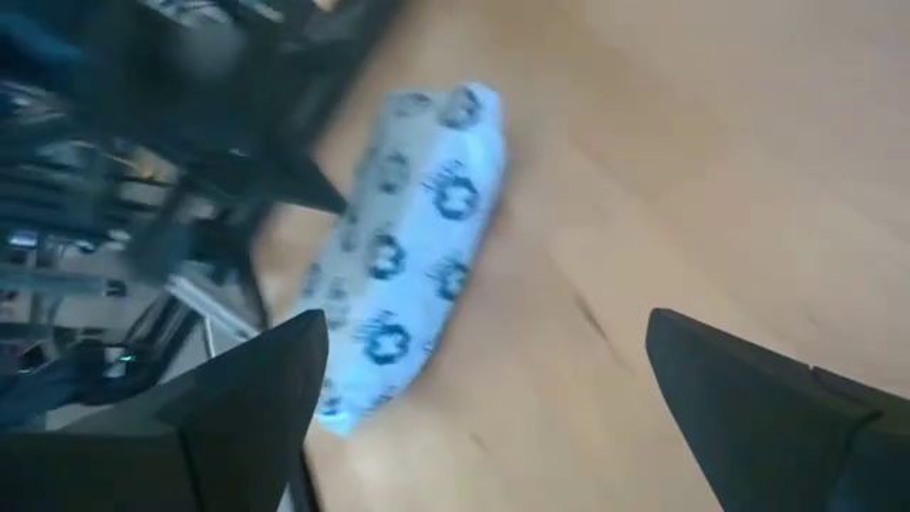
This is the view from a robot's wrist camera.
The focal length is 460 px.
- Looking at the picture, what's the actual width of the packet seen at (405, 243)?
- Around 0.081 meters across.
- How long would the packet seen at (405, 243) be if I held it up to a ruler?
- Estimated 0.202 meters.
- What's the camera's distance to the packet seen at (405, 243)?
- The depth is 0.241 meters.
